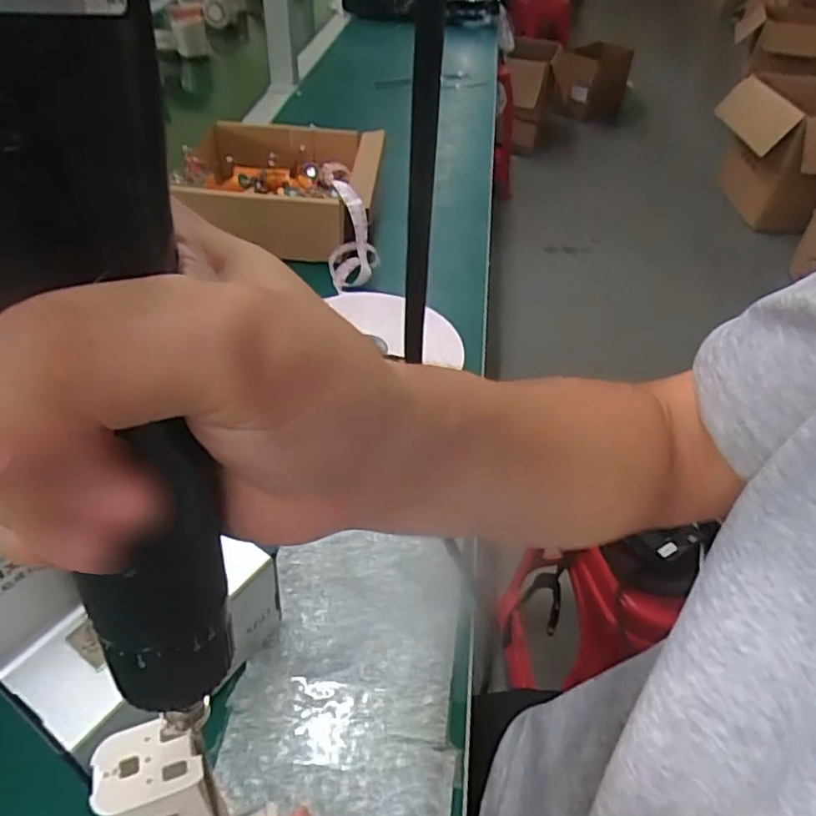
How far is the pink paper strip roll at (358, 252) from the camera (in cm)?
68.7
